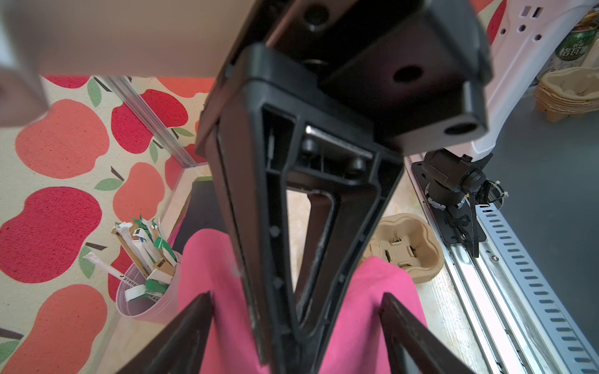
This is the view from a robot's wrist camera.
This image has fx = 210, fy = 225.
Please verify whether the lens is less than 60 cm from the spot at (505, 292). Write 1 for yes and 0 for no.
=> 1
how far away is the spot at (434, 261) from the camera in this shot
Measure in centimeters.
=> 34.0 cm
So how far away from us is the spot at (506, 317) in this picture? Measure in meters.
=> 0.326 m
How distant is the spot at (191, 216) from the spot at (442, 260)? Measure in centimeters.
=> 54.4 cm
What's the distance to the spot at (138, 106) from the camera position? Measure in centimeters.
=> 63.2 cm
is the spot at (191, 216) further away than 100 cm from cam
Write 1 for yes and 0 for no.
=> 0
